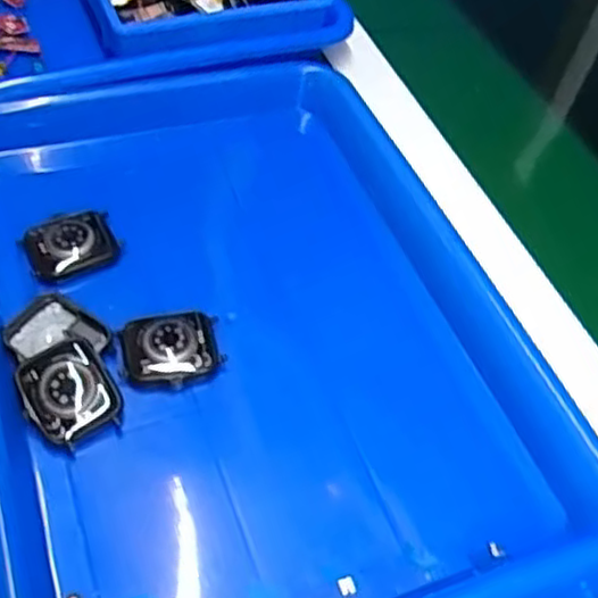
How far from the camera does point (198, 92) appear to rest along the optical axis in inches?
18.12

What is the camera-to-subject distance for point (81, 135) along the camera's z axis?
0.443 metres

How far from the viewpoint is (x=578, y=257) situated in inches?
44.77

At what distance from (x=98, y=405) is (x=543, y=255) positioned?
36.46 inches

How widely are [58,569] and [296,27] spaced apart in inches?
13.85

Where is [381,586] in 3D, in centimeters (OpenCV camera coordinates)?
(3.2, 11.3, 31.2)

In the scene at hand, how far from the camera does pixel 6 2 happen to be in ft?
1.694

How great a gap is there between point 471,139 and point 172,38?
59.9 centimetres

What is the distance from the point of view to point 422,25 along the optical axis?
2.817 feet

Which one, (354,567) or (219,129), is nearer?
(354,567)

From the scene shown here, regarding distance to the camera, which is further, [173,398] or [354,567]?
[173,398]

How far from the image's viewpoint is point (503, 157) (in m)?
1.006

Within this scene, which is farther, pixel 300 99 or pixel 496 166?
pixel 496 166

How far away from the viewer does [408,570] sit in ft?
1.044

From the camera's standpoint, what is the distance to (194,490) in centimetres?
32.7

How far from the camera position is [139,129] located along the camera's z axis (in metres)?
0.451

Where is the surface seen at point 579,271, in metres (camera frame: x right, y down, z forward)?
(0.410, -0.042, 1.156)

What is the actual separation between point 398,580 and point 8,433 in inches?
6.85

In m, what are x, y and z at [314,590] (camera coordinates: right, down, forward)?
(0.006, 0.115, 0.311)

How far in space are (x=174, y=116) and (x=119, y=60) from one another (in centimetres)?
4.7

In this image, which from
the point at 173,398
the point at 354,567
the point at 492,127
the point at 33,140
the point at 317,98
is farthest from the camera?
the point at 492,127

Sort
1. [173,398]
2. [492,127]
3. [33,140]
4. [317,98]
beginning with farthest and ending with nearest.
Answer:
[492,127], [317,98], [33,140], [173,398]

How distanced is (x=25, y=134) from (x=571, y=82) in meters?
0.716
